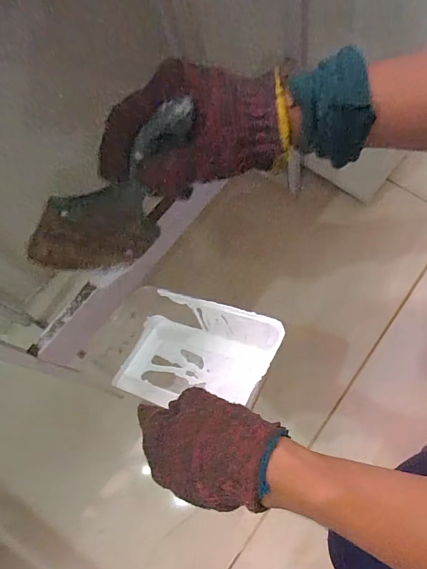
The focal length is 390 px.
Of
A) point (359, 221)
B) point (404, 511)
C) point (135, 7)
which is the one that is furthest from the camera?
point (359, 221)

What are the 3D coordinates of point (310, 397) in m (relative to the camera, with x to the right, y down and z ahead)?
(0.167, 0.198, 0.617)

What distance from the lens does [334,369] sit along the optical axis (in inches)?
25.61

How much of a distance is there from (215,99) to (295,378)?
1.510 feet

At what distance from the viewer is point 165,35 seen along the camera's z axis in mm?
612

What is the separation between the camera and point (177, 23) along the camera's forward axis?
1.977ft

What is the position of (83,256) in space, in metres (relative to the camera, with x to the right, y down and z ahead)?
(-0.125, -0.017, 0.432)

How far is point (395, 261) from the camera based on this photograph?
0.72 m

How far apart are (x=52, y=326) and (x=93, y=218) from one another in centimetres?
14.4

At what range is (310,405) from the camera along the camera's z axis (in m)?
0.61

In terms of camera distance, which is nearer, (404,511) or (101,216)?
(404,511)

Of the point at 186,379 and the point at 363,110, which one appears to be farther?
the point at 186,379

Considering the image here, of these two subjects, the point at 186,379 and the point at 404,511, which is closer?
the point at 404,511

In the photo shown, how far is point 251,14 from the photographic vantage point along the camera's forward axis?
23.97 inches

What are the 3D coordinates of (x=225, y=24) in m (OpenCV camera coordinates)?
(0.027, -0.324, 0.614)

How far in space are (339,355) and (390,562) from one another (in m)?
0.48

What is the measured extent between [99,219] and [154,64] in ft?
1.13

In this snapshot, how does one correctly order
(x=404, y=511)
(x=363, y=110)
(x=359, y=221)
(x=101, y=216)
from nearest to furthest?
(x=404, y=511), (x=363, y=110), (x=101, y=216), (x=359, y=221)

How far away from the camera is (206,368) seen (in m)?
0.39

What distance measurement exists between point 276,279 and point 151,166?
426 millimetres

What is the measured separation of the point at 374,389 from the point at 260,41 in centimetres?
55.6

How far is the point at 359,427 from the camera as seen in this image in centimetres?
58.2

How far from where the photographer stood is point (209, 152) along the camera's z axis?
317mm
